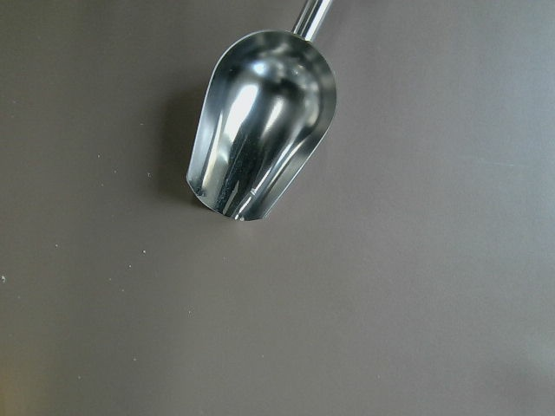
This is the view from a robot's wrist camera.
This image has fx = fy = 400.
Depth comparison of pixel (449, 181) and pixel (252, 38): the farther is pixel (449, 181).
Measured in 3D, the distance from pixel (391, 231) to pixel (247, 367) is seventeen centimetres.
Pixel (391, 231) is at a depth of thirty-five centimetres.
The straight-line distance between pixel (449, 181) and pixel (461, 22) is fifteen centimetres.
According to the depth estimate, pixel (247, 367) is thirty-three centimetres from the camera.
